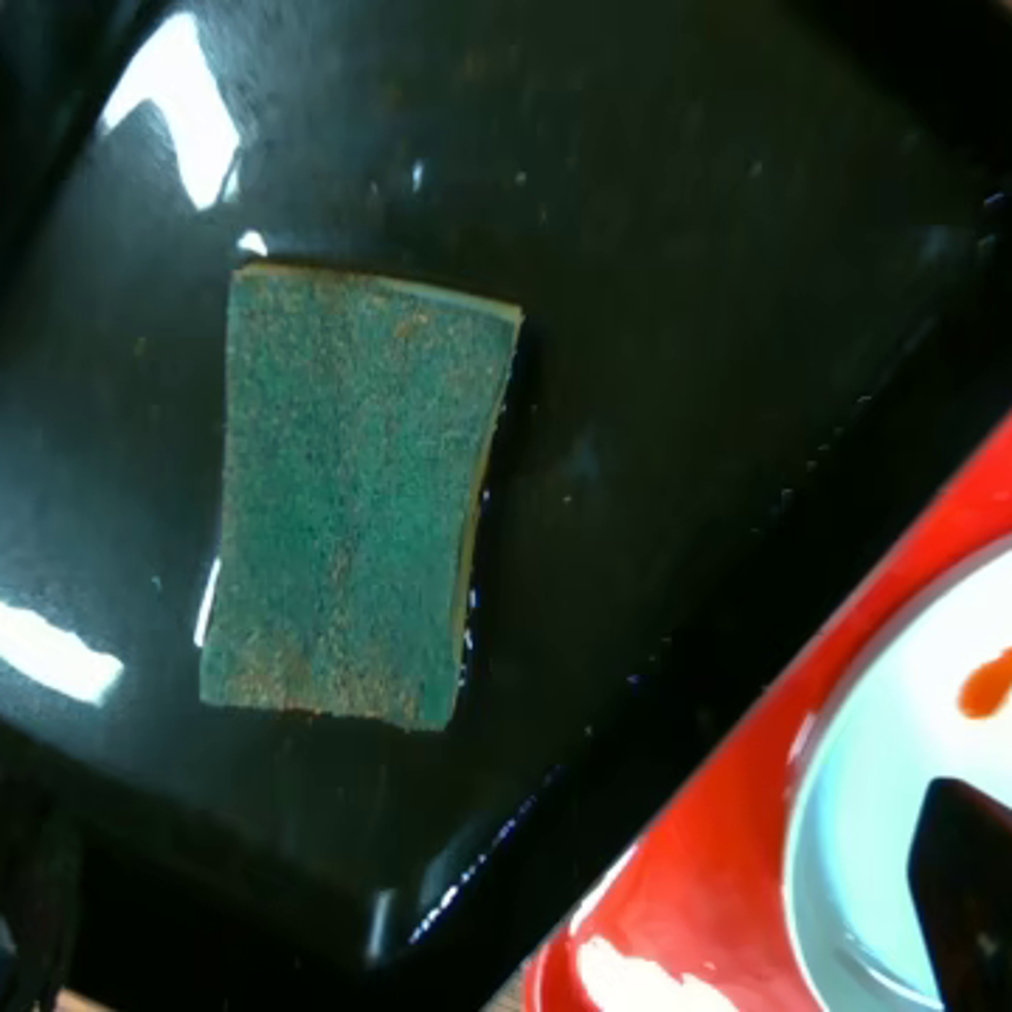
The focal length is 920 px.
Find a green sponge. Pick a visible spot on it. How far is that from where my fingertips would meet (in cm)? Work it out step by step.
Where the fingertips would meet: at (488, 831), depth: about 9.5 cm
Green sponge: at (364, 355), depth: about 17.5 cm
Forward = object depth - fingertip depth = 17.5 - 9.5 = 8.0 cm
Right of the fingertips: about -2.5 cm
Down from the fingertips: about -6.3 cm
Distance = sqrt(forward^2 + right^2 + down^2) = sqrt(8.0^2 + (-2.5)^2 + (-6.3)^2) = 10.5 cm
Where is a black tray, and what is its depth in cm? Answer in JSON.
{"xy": [788, 200], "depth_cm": 19.7}
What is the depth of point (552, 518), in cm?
21.5
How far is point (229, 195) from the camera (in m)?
0.191
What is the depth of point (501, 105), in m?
0.189
